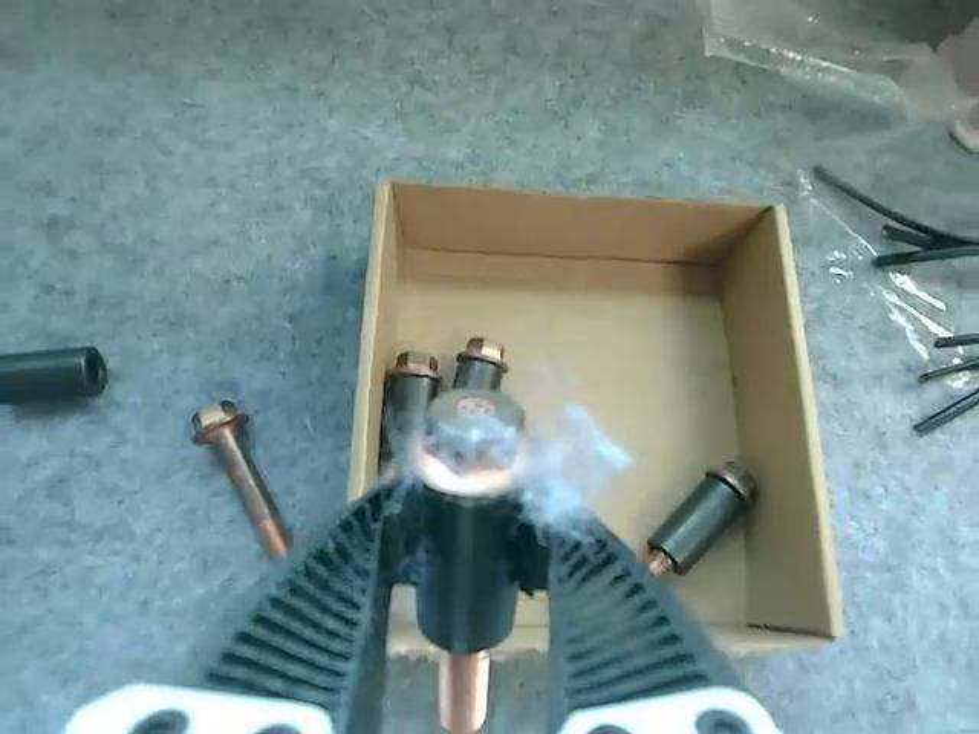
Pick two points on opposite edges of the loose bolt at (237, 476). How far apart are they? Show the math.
True size: about 5.3 cm
Edges: (212, 406), (262, 544)
Apparent size = sqrt((262 - 212)^2 + (544 - 406)^2) = 147 px
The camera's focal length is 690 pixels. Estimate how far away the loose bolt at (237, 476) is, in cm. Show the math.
Depth = focal length * true size / apparent size = 690 * 5.3 / 147 = 24.9 cm
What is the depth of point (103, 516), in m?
0.25
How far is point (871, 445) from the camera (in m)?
0.29
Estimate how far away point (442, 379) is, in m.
0.27
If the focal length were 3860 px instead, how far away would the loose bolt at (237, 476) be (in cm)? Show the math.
Depth = focal length * true size / apparent size = 3860 * 5.3 / 147 = 139.2 cm
